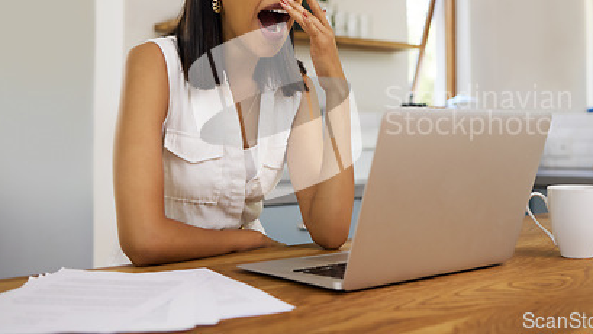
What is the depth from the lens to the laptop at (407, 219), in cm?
86.0
